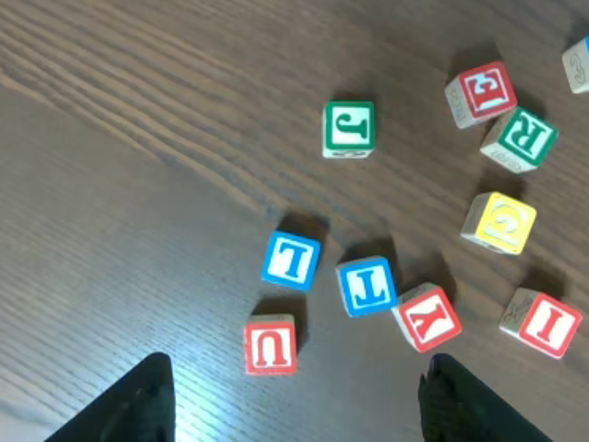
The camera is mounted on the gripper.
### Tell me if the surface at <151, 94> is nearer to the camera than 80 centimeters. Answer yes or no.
yes

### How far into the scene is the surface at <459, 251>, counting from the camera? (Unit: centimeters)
34.1 centimeters

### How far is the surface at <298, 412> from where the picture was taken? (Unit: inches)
13.3 inches

